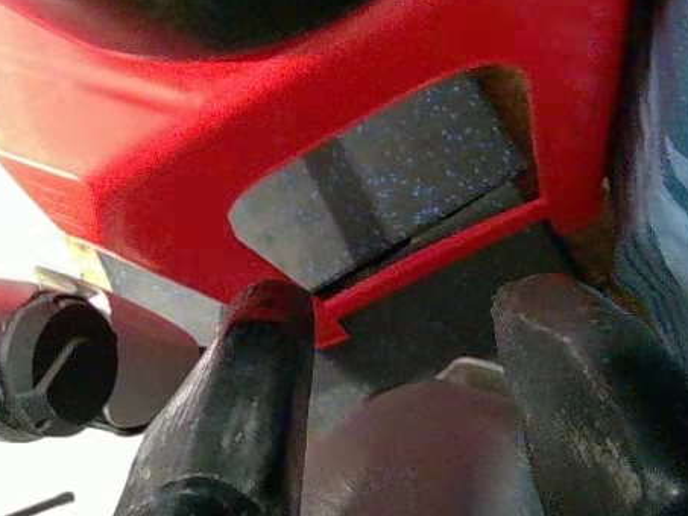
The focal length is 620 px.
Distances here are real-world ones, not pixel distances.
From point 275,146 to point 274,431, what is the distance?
21.6cm

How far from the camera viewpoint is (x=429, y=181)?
628 mm

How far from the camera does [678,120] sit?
0.264 meters

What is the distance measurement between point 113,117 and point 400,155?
0.433 m

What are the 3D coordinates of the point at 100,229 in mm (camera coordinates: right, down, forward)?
(-106, -12, 263)

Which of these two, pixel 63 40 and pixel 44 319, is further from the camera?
pixel 44 319

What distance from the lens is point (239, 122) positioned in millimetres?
245

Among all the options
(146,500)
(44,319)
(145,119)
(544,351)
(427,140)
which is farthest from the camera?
(427,140)

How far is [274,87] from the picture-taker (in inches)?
9.30

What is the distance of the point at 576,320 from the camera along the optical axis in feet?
0.246

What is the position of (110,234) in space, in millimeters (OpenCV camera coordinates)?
(-104, -11, 270)

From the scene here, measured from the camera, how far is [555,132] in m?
0.362

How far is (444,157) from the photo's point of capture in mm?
627

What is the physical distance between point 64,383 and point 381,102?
232 mm

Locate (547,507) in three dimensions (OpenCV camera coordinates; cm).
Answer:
(2.6, 3.1, 7.7)

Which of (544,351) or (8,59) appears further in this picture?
(8,59)

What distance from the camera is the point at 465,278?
2.172 ft

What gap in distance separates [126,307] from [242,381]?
1.238 feet

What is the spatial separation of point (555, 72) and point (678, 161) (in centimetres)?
6.9

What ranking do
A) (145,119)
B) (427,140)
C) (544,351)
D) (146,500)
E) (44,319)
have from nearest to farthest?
(146,500)
(544,351)
(145,119)
(44,319)
(427,140)

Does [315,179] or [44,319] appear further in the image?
[315,179]

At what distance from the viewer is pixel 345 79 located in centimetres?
24.7

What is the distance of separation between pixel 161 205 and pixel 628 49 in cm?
22.8
